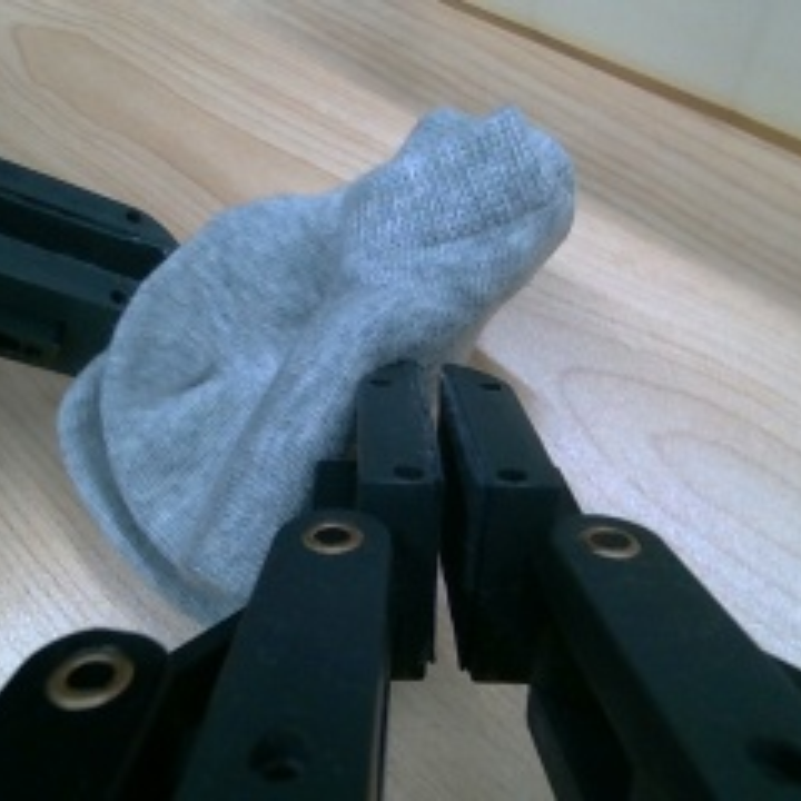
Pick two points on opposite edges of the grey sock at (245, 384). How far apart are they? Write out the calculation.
Physical size ≈ 7.7 cm
Endpoints: (109, 536), (489, 114)
Size in pixels = √((489 − 109)² + (536 − 114)²) = 568 px
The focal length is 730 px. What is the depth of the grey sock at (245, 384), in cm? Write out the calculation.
Distance from the camera = focal length × physical size / size in pixels = 730 × 7.7 / 568 = 9.9 cm
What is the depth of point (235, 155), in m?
0.185
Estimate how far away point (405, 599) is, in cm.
7.6
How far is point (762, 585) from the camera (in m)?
0.118
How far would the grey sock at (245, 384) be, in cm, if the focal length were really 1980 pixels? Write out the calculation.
Distance from the camera = focal length × physical size / size in pixels = 1980 × 7.7 / 568 = 26.8 cm
